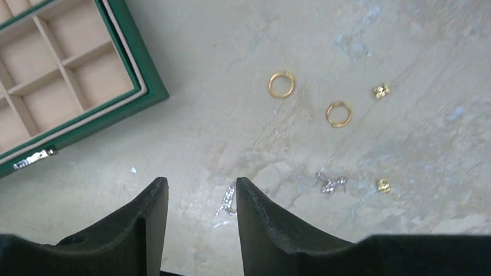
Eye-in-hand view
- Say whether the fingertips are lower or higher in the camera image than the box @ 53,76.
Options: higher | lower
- lower
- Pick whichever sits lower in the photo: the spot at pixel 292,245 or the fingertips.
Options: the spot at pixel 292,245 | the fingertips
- the spot at pixel 292,245
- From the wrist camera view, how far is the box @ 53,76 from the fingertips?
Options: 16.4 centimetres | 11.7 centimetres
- 16.4 centimetres
